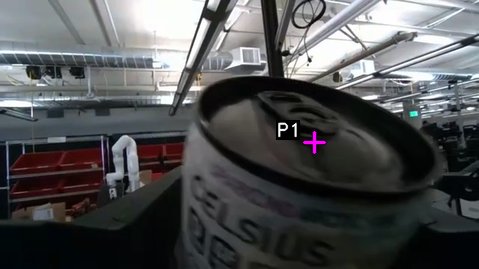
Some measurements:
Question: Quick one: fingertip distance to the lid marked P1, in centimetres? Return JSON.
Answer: {"answer_cm": 4.7}

